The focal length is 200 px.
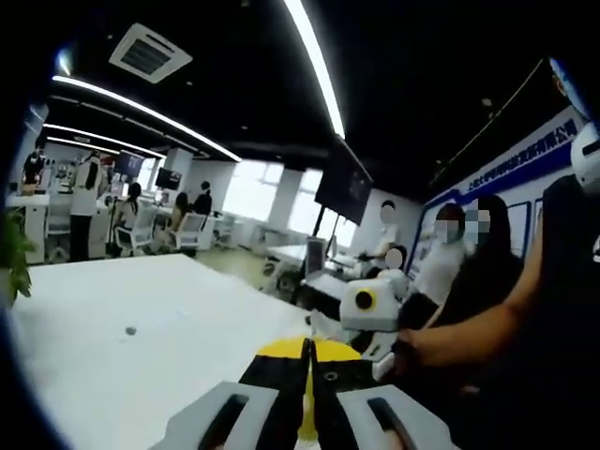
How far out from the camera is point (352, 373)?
0.209 feet

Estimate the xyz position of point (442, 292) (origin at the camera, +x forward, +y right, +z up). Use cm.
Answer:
(94.8, 76.9, -28.5)

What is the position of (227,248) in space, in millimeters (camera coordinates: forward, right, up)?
(4345, -1924, -134)

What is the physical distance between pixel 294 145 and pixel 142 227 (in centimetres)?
330.8

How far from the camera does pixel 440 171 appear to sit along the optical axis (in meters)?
2.751

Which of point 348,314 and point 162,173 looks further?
point 162,173

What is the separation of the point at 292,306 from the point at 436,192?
147.97 inches

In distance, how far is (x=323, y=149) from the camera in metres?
3.799

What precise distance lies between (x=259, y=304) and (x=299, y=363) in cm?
83.1

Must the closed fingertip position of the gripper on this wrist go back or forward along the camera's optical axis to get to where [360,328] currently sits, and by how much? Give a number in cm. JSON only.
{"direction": "forward", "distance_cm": 10.6}

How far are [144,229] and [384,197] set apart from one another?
457.7 centimetres

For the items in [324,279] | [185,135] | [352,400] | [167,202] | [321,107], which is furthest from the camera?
[185,135]

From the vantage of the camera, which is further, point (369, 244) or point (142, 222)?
point (369, 244)

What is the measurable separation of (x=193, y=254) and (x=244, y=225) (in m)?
1.811

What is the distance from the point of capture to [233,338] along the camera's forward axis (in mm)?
543

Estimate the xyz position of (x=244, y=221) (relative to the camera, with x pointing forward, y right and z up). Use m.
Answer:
(4.712, -1.629, 0.530)

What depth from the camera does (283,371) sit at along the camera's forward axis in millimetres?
70

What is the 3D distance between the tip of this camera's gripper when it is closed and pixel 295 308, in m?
0.839

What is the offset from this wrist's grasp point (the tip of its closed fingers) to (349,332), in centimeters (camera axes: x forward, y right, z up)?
(11.4, 5.4, -6.6)

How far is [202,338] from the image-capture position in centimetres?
48.0

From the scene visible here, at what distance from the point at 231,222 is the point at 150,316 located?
4088 mm

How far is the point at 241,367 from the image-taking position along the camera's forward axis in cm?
43.1

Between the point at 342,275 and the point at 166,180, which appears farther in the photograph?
the point at 166,180

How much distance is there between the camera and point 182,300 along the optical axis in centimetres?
62.8

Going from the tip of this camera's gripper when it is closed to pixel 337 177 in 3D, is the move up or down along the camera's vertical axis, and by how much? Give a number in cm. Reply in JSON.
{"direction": "up", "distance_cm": 37.4}

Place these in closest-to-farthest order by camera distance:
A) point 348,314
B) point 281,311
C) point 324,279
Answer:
point 348,314 → point 281,311 → point 324,279

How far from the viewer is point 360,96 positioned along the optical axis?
6.106 ft
